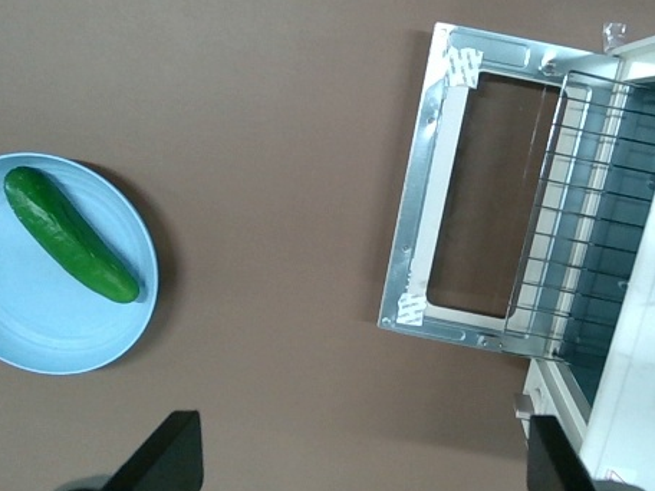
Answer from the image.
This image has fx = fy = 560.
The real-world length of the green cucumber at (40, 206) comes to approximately 6.3 in.
